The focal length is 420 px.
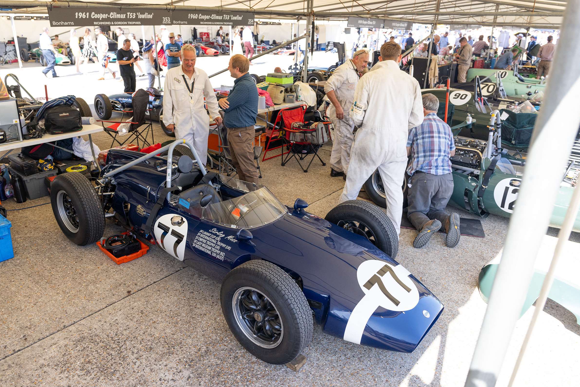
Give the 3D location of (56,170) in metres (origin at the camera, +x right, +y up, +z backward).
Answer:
(-2.98, 0.29, -5.39)

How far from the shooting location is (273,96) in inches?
304

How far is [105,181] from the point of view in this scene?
13.7 ft

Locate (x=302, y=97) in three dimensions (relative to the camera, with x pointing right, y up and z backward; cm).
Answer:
(24, 181, -804)

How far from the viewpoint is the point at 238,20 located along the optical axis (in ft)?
30.1

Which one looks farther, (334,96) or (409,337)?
(334,96)

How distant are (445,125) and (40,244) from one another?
4.37 meters

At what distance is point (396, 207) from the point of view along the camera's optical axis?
438 centimetres

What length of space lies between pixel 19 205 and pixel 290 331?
13.8 feet

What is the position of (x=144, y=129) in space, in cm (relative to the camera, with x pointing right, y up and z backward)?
(-289, 127, -841)

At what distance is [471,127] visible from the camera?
22.2 feet

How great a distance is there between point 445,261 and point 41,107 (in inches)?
202

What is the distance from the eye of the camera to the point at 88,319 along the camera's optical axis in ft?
10.4

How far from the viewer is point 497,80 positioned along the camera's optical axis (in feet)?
26.7

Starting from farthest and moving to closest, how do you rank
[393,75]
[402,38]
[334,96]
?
[402,38] → [334,96] → [393,75]

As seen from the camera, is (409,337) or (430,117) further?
(430,117)

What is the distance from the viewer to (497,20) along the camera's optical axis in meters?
25.5

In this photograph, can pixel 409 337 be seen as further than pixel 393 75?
No

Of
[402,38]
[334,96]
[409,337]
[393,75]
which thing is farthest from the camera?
[402,38]

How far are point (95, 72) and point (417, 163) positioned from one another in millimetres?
17530

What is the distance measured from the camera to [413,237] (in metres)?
4.58

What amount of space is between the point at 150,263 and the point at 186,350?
49.7 inches

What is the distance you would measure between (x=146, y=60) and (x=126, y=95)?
3.55 m
